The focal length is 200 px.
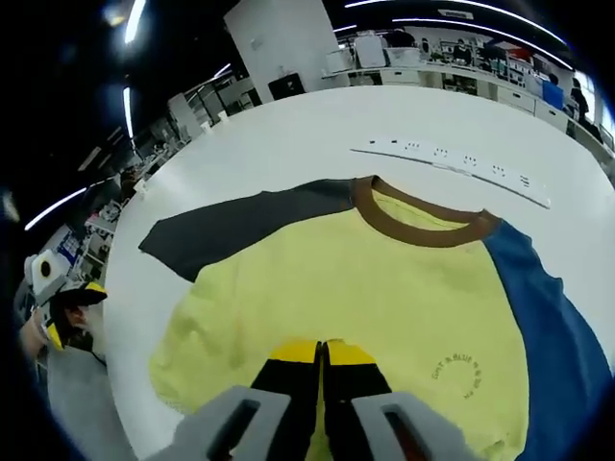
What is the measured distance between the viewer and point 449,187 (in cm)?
17.8

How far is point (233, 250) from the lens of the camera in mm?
207

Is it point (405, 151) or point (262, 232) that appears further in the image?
point (405, 151)

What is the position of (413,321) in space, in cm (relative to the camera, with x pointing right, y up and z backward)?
(6.1, -4.8, -11.3)

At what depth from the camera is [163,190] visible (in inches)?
21.41

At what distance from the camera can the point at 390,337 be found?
0.366 feet

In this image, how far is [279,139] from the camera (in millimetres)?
407

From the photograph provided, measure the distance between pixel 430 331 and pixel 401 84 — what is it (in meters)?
2.155

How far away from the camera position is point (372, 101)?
0.453 m

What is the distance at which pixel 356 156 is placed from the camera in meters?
0.263

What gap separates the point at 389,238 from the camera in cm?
15.5

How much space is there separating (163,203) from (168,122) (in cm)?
547.7

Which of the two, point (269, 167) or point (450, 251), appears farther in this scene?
point (269, 167)

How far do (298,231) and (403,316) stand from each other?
0.120 meters

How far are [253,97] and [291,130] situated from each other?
10.308ft

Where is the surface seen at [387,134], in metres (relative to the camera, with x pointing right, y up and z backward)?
(0.114, 0.183, -0.284)

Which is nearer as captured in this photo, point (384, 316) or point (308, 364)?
point (308, 364)

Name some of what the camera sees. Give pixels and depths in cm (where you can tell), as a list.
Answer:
- brown collar (418,219): 15.8 cm
- white power strip (452,158): 20.6 cm
- blue sleeve (552,318)
- table (287,125): 47.5 cm
- grey sleeve (240,226): 23.2 cm
